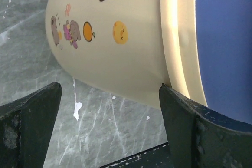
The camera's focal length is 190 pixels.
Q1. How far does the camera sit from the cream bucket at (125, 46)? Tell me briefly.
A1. 14.1 cm.

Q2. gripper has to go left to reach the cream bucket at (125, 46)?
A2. no

